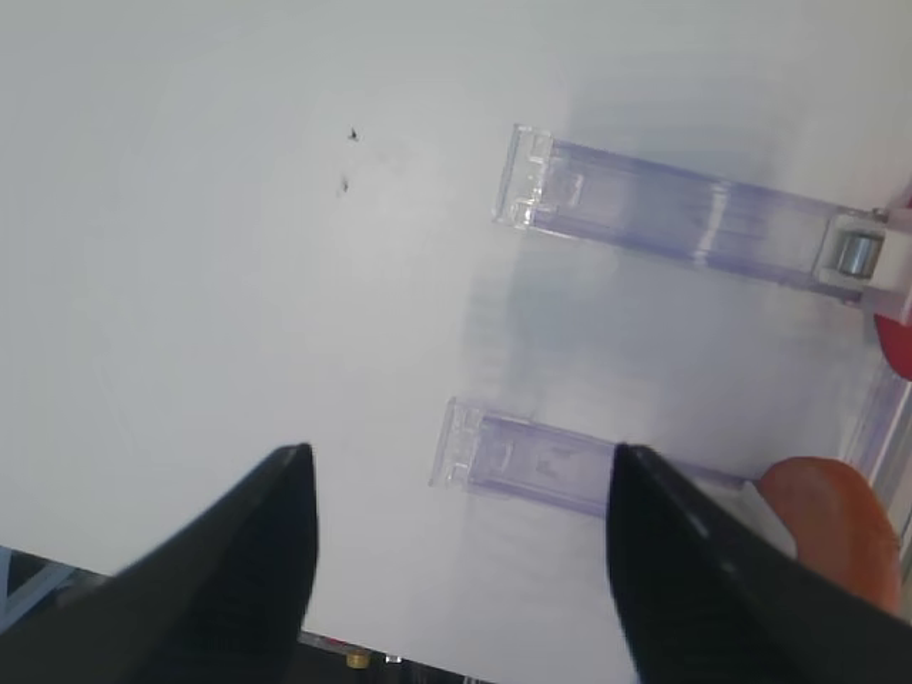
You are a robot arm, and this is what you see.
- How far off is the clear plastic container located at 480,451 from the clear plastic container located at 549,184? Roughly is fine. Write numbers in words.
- twelve centimetres
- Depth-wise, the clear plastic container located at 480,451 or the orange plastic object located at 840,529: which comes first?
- the orange plastic object
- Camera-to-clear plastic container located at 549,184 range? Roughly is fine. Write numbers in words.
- twenty-eight centimetres
